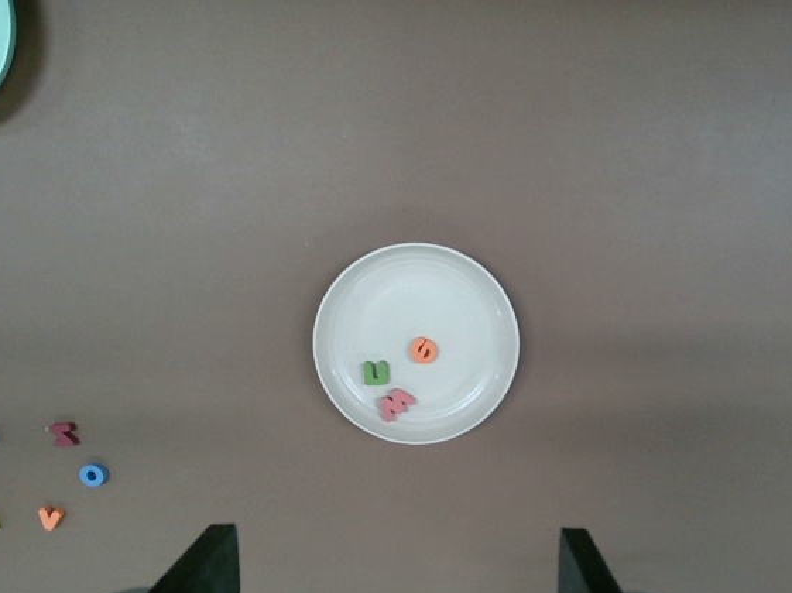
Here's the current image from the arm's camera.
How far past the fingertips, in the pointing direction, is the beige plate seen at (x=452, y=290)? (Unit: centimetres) around 37.7 centimetres
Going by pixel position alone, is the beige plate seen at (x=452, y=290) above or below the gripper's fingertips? above
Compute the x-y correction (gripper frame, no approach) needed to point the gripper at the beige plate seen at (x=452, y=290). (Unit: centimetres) 2.7 centimetres to the right; 6.6 centimetres up
